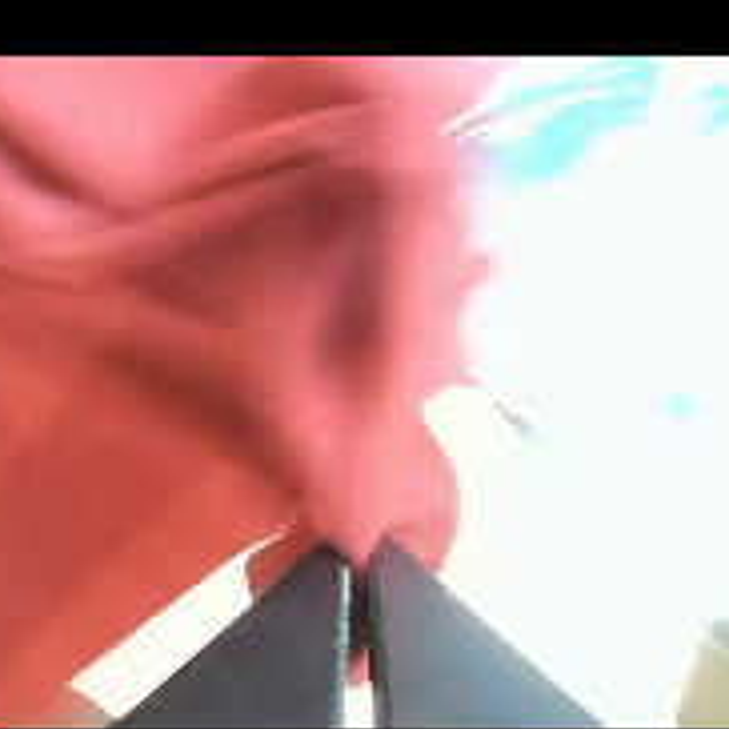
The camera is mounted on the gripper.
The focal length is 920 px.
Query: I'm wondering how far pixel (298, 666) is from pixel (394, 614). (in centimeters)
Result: The distance is about 2.1cm.
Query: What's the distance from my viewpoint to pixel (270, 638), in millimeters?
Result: It's roughly 116mm from the lens.
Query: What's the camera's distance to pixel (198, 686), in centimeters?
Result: The camera is 10.3cm from pixel (198, 686).
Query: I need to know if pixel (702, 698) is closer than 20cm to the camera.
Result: no
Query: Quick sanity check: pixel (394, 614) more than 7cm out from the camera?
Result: yes
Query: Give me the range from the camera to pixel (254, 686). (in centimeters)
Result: That's 10.3cm.
